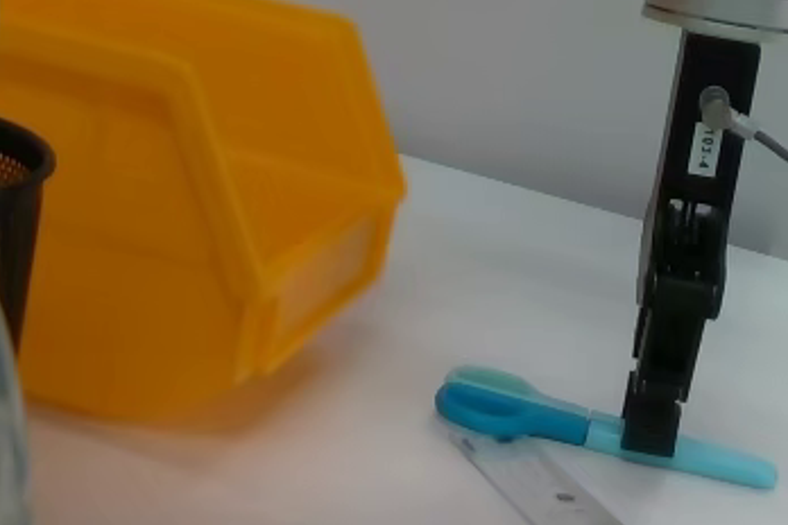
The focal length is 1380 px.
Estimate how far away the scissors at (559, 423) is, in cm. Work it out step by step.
Real size ≈ 12.3 cm
Opposite edges: (440, 388), (774, 488)
Size in the image = sqrt((774 - 440)^2 + (488 - 388)^2) = 349 px
Distance from the camera = focal length * real size / size in the image = 1380 * 12.3 / 349 = 48.6 cm
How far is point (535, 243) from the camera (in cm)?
71.0
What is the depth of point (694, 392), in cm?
55.9
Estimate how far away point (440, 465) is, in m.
0.453
